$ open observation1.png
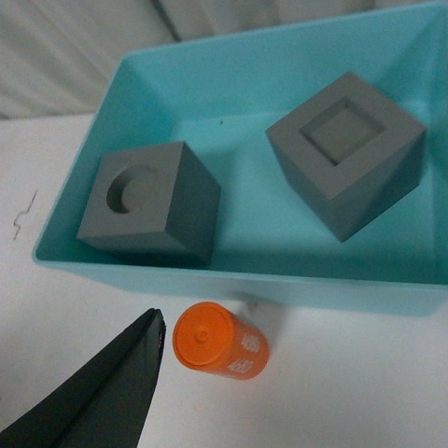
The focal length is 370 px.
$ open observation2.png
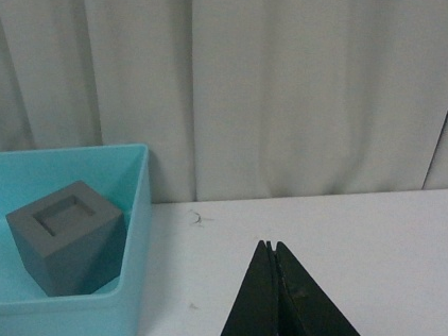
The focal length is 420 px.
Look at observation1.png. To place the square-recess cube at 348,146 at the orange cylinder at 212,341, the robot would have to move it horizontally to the left in the image.
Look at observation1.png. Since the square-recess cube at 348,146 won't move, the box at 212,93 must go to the right in the image to meet it.
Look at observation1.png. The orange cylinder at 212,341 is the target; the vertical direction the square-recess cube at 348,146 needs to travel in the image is down.
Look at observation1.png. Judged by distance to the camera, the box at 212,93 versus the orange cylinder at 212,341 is farther.
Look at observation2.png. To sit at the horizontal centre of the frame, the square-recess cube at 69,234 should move right.
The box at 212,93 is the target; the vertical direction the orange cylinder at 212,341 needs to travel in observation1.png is up.
